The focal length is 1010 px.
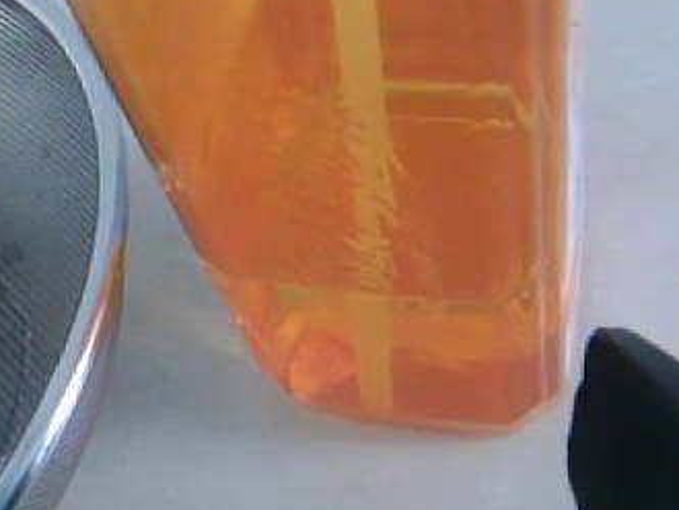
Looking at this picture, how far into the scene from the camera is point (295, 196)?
18.5 cm

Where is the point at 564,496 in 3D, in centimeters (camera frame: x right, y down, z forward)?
(1.8, 1.9, 8.7)

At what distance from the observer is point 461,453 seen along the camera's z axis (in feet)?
0.324

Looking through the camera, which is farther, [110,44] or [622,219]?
[622,219]

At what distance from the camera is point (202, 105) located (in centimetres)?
16.9

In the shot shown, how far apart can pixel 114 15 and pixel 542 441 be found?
94 mm

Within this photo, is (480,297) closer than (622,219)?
Yes

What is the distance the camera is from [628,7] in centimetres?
31.6

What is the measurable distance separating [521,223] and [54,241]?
0.396ft

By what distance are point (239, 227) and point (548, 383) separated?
0.279 ft

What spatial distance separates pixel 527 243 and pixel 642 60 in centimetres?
13.9

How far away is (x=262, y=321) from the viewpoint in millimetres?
224

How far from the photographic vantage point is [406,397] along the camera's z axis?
242mm

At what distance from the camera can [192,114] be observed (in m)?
0.170

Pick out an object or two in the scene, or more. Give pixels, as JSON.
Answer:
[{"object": "bottle", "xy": [346, 95]}]

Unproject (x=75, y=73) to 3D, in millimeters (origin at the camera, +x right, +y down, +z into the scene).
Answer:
(-62, -42, 230)

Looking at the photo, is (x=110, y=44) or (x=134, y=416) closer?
(x=110, y=44)

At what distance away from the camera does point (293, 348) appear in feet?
0.764
